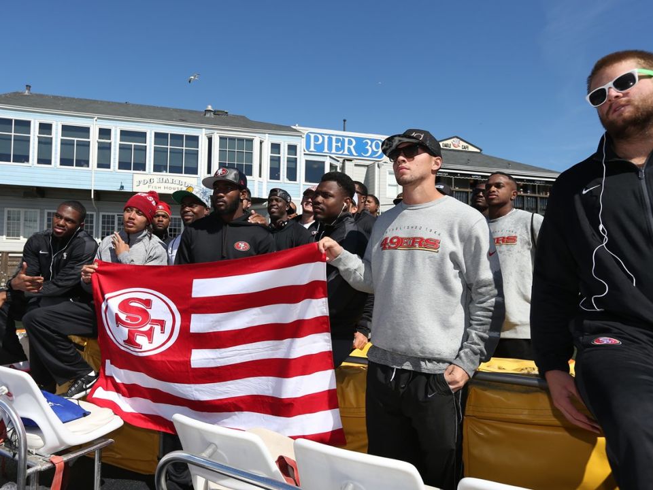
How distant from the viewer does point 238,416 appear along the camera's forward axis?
3.23 meters

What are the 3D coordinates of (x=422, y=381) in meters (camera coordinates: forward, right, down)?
(2.40, 0.45, 0.64)

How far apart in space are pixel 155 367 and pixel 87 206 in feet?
77.2

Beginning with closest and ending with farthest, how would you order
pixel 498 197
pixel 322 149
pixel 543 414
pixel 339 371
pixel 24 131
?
pixel 543 414, pixel 339 371, pixel 498 197, pixel 24 131, pixel 322 149

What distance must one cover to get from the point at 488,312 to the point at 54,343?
3.42 metres

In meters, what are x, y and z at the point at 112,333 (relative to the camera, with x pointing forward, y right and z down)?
(3.65, -1.59, 0.66)

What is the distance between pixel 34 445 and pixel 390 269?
93.8 inches

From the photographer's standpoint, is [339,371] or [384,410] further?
[339,371]

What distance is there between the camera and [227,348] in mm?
3276

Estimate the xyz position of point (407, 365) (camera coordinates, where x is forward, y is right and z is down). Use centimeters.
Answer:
(244, 38, 57)

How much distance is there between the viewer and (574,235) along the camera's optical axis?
1.91 m

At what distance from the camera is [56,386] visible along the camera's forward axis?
14.2 ft

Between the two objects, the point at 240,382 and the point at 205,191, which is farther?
the point at 205,191

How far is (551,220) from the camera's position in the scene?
6.65ft

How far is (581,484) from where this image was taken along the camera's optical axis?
2246 millimetres

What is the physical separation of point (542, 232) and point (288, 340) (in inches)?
64.5

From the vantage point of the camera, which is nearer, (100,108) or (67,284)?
(67,284)

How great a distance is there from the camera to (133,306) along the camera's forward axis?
3.59m

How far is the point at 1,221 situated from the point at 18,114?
5.11 m

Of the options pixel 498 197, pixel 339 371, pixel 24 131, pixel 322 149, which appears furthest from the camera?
pixel 322 149

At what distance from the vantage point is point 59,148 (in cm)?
2289

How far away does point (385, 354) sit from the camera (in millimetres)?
2555

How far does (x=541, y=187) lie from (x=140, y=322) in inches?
1206
